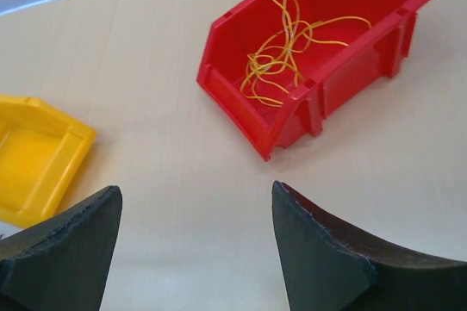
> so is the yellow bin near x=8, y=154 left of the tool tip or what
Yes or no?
Yes
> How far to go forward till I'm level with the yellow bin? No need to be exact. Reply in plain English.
Looking down the gripper's axis, the fingertips are behind the yellow bin by 19 cm.
